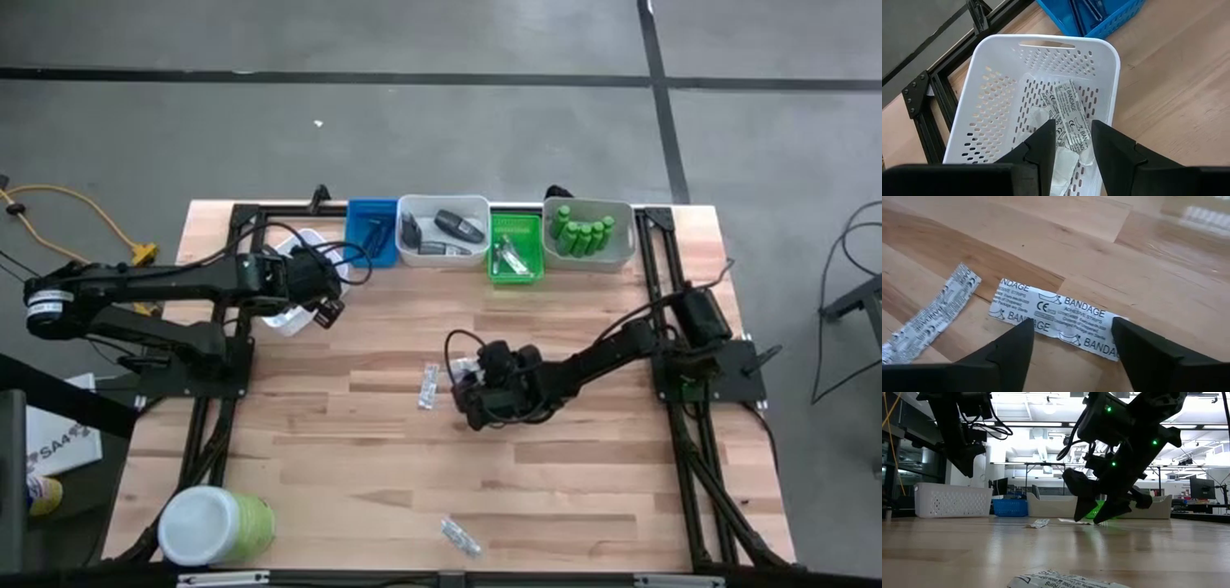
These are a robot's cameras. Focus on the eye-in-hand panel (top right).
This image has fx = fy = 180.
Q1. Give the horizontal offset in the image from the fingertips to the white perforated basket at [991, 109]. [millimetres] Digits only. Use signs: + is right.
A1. -92

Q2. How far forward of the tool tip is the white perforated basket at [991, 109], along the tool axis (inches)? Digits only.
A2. 4

